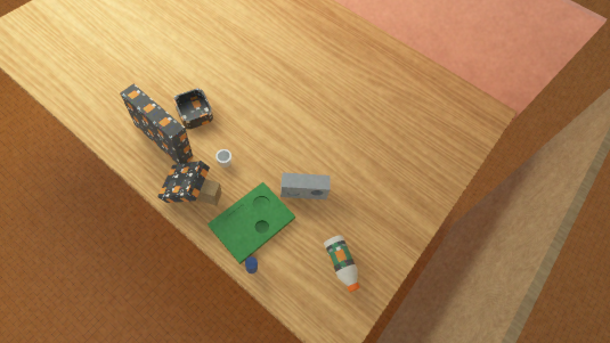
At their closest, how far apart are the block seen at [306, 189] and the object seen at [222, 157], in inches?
6.3
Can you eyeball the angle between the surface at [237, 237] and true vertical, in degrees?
90
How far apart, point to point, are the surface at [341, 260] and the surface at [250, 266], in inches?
9.2
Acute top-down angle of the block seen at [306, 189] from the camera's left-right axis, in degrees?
1
